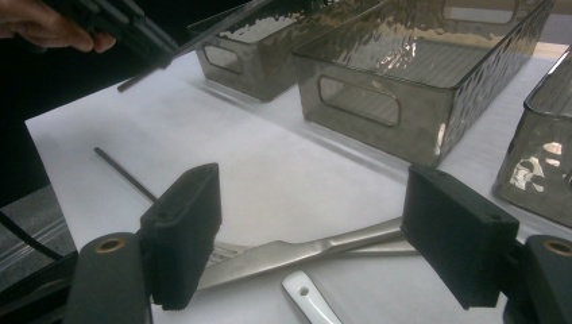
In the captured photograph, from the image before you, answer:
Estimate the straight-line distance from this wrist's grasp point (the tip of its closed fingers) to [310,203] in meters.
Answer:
0.132

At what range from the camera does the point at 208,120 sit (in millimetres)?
366

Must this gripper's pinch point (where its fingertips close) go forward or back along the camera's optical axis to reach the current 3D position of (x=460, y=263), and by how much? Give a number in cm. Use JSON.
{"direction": "back", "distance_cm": 3.7}

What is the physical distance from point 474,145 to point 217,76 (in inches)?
12.94

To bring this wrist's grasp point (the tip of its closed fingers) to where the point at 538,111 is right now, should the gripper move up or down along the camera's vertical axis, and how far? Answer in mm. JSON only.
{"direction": "up", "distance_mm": 35}

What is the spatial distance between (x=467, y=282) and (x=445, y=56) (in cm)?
39.0

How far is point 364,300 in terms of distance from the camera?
0.177m

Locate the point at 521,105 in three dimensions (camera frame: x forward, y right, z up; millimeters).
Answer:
(288, 234, 56)

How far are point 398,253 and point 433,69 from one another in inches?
10.46

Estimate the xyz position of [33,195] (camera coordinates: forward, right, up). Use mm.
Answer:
(1393, -1208, -158)

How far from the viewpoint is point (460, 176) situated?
9.28 inches

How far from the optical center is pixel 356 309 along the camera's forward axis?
0.570ft

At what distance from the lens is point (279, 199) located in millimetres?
249

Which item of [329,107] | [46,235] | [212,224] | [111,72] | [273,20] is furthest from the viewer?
[46,235]

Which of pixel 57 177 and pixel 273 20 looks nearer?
pixel 57 177

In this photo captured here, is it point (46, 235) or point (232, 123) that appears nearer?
point (232, 123)

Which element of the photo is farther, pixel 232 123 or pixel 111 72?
pixel 111 72

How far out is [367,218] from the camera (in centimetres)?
22.1

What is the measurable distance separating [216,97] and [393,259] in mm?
311

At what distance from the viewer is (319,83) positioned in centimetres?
27.7

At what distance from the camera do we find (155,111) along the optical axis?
0.406 metres

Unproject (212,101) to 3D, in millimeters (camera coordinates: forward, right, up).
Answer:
(399, -99, 82)

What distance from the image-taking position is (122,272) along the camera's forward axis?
0.183 ft

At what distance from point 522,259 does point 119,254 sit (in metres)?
0.086

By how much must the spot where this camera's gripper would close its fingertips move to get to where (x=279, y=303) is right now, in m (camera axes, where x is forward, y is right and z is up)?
(0.072, -0.012, -0.082)

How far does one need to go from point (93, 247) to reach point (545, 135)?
219 millimetres

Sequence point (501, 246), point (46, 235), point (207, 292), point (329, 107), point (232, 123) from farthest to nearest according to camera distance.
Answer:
1. point (46, 235)
2. point (232, 123)
3. point (329, 107)
4. point (207, 292)
5. point (501, 246)
